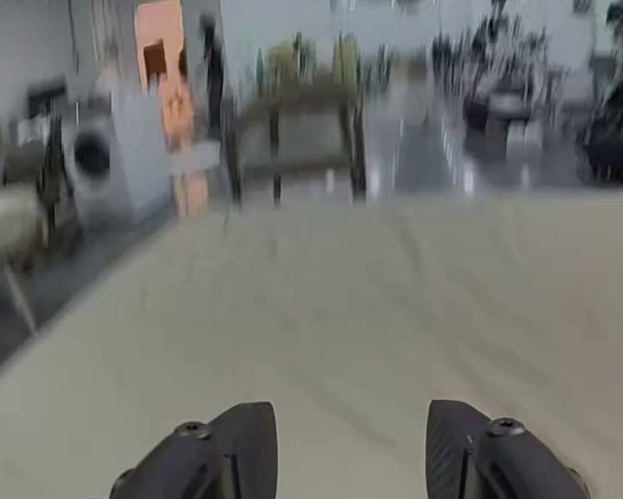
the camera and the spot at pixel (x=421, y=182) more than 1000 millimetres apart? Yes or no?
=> Yes
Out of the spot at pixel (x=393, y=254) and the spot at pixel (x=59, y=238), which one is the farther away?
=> The spot at pixel (x=59, y=238), by depth.
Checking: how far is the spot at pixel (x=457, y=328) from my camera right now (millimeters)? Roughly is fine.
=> Around 555 millimetres.
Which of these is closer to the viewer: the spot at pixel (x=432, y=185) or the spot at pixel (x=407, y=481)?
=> The spot at pixel (x=407, y=481), I think.
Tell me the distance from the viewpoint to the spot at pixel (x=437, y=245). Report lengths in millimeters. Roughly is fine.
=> That's 769 millimetres.
